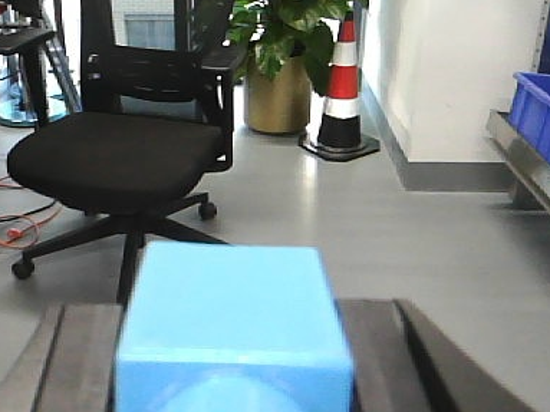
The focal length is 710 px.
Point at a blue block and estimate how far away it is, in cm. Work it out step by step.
Location: (233, 378)
Opposite edges: (115, 385), (351, 385)
Size in pixels = 351 - 115 = 236 px
Physical size ~ 2.8 cm
Distance = focal length * physical size / size in pixels = 710 * 2.8 / 236 = 8.4 cm
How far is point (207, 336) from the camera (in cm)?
8.6
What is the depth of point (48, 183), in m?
1.676
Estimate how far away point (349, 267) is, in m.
1.963
